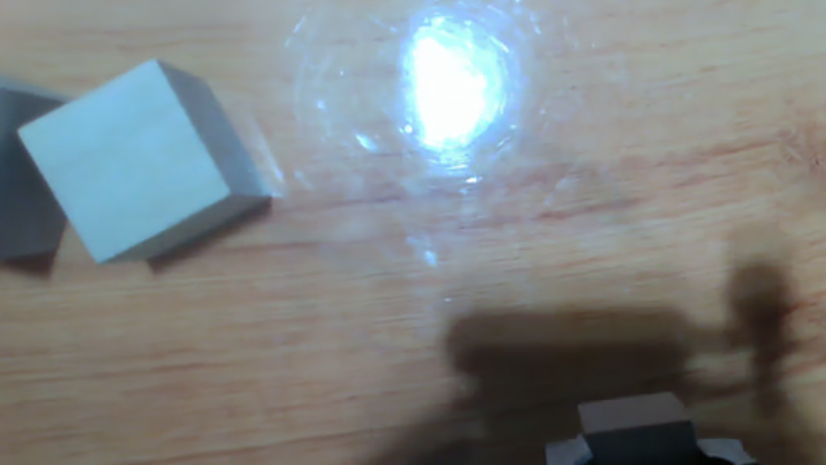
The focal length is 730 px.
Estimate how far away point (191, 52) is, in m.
0.279
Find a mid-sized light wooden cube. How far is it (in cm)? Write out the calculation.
Location: (142, 160)
Opposite edges: (63, 207), (229, 120)
Apparent size = √((229 − 63)² + (207 − 120)²) = 187 px
Real size ≈ 6.4 cm
Distance = focal length × real size ÷ apparent size = 730 × 6.4 ÷ 187 = 25.0 cm
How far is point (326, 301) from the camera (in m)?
0.293
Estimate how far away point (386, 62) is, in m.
0.284
